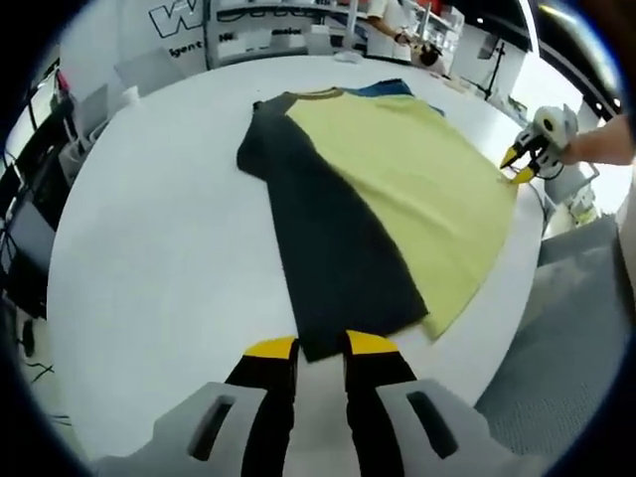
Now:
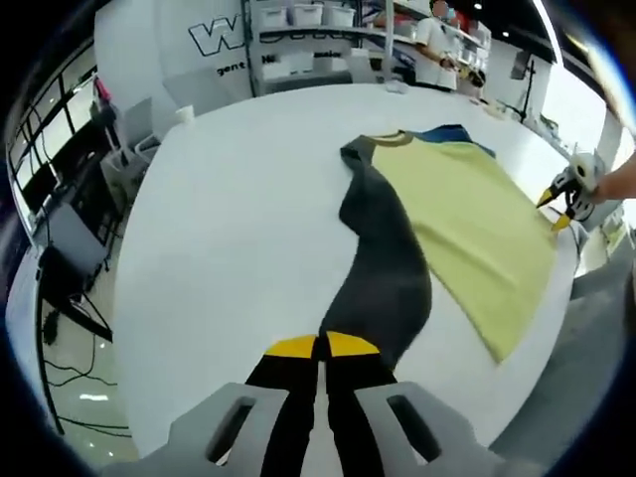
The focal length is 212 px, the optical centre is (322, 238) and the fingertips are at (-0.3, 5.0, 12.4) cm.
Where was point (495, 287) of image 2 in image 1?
[435, 239]
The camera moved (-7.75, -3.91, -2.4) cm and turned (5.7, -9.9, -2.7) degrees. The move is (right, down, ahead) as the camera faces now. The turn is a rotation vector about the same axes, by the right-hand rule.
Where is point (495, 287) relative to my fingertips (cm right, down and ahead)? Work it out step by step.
Match in image 1: (435, 239)
Lens distortion: too large to triangulate
Depth ≈ 18.6 cm
Right of the camera ≈ 20.8 cm
Down from the camera ≈ 5.9 cm
Offset = (right, down, depth) - fingertips = (20.8, 5.9, 18.6) - (-0.3, 5.0, 12.4) = (21.1, 0.9, 6.2) cm
Between the fingers? no
